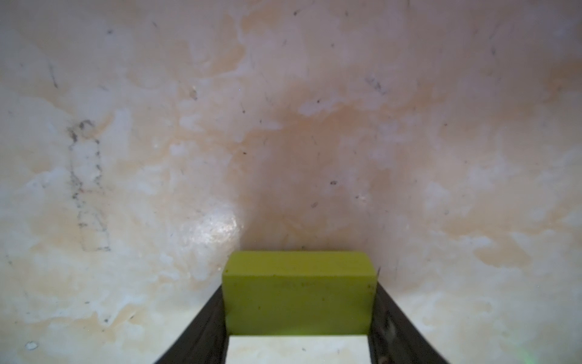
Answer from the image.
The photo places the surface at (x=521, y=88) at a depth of 78 mm.
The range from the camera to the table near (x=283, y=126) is 81 mm.
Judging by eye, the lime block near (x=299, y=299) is 81 mm from the camera.
